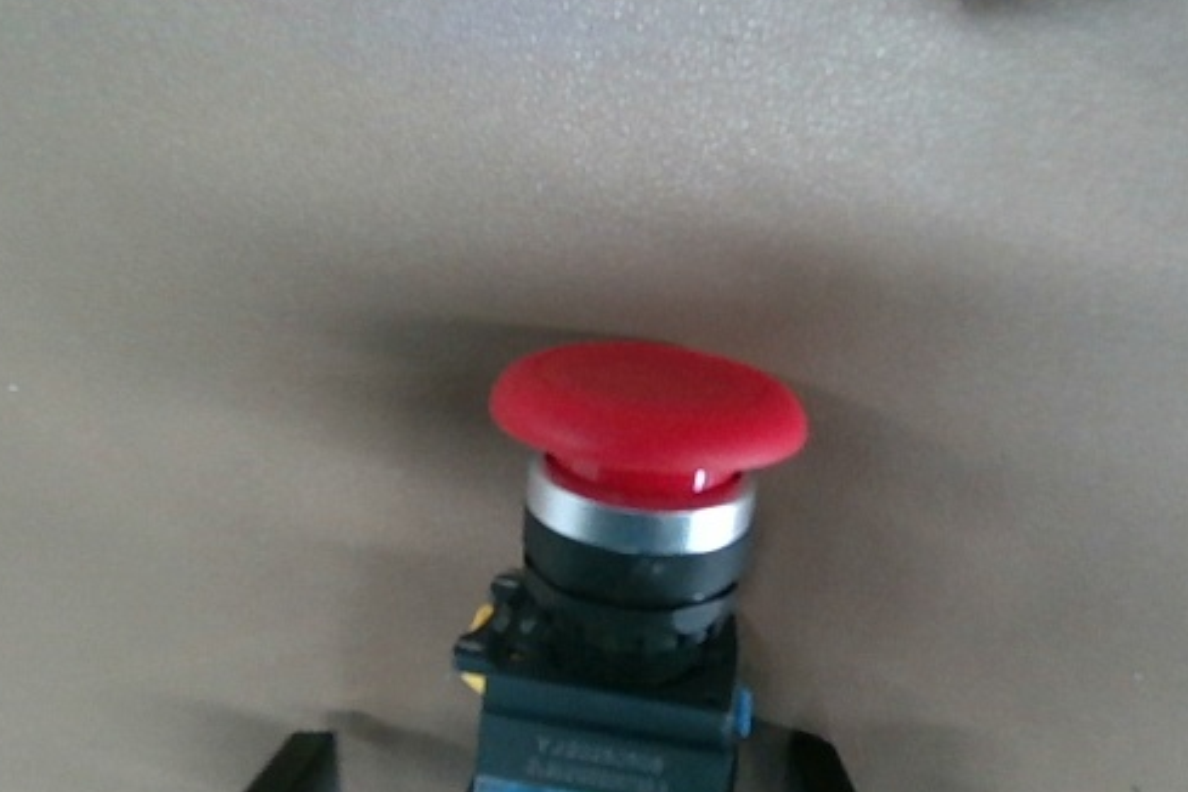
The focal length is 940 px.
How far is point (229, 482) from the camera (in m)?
0.15
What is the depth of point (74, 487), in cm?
15.2
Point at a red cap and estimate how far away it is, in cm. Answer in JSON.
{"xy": [642, 423], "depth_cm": 10.9}
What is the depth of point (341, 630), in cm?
15.3
